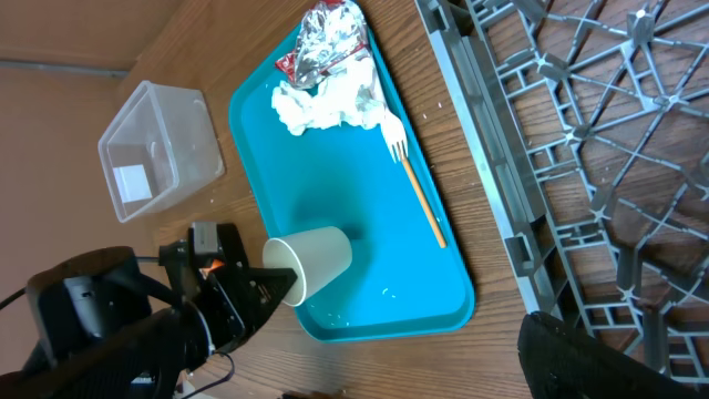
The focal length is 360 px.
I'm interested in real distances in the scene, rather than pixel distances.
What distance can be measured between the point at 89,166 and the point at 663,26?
1.036 metres

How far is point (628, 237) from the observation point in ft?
0.946

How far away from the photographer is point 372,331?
1.553 ft

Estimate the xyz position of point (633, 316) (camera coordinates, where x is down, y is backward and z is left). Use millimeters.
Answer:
(95, -285, -225)

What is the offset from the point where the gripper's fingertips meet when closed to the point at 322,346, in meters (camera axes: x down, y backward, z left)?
(0.198, -0.469, 0.045)

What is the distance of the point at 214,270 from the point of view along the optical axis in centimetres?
34.5

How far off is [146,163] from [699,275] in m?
0.942

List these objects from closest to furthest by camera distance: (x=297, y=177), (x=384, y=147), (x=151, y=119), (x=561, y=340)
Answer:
(x=561, y=340), (x=384, y=147), (x=297, y=177), (x=151, y=119)

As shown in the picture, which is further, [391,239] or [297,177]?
[297,177]

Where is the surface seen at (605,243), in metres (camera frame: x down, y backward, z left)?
(0.037, -0.290, -0.207)

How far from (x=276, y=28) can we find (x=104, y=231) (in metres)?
0.681

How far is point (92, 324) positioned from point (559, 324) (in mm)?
304

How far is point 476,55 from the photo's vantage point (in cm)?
29.7

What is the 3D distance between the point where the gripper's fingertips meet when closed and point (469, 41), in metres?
0.271

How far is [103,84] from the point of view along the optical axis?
885 millimetres

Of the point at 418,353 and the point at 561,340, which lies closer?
the point at 561,340

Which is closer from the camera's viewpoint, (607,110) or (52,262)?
(607,110)

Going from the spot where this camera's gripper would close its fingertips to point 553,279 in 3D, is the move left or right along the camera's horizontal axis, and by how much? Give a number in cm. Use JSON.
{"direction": "right", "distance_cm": 16.8}

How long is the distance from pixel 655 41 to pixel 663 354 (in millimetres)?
229

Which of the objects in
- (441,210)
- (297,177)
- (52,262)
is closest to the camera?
(441,210)

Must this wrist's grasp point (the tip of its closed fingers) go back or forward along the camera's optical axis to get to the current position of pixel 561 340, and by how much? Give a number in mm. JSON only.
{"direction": "back", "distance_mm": 17}

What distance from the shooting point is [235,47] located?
0.572 meters

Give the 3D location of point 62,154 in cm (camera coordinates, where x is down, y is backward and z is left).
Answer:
(-9.9, -81.1, 65.9)

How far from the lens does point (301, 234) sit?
0.425m

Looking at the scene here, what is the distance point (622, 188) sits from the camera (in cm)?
28.5

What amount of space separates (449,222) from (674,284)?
0.596 ft

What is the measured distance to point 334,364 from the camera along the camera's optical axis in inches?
21.81
